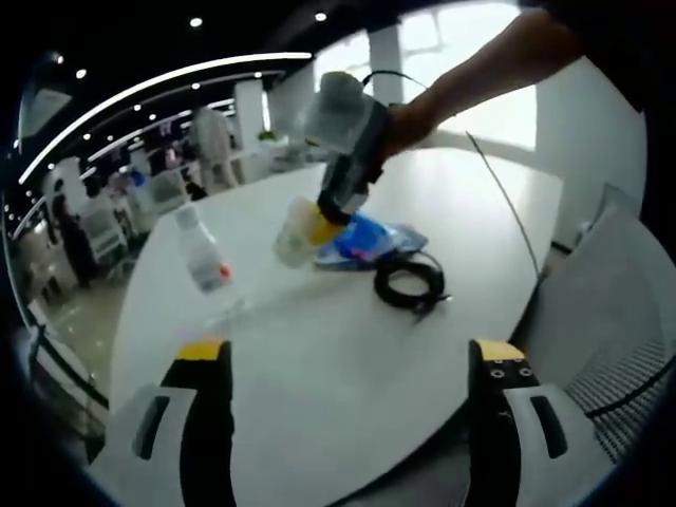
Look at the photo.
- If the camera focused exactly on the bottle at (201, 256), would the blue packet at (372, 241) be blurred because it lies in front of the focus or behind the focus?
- behind the focus
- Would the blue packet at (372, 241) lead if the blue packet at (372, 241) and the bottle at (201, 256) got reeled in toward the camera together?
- no
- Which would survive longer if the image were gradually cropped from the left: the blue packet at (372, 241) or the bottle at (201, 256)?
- the blue packet
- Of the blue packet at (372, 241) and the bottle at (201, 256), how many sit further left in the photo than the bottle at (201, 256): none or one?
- none
